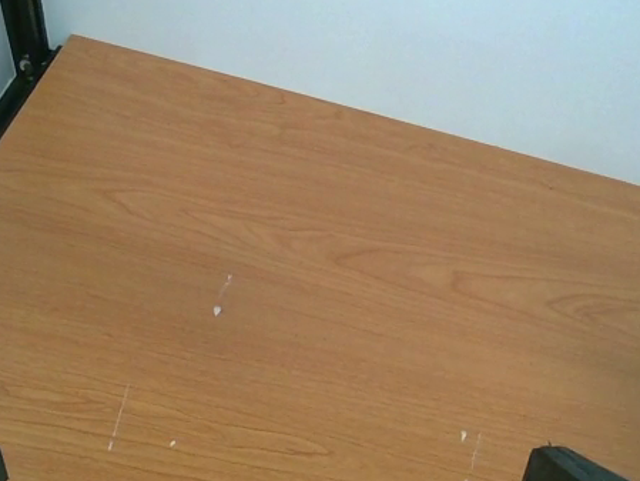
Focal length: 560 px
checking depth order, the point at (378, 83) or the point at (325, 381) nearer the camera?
the point at (325, 381)
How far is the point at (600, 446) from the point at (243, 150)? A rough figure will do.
approx. 39 cm
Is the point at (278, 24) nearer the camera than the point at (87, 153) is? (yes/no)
no
